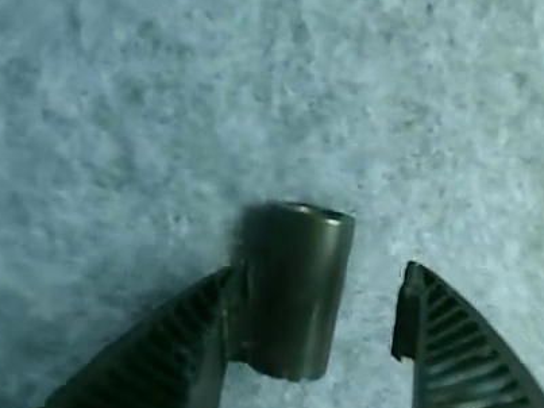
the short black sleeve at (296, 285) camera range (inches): 5
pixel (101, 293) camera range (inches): 5
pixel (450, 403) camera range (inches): 3
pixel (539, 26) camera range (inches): 6
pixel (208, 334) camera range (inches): 4
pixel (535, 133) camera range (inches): 6
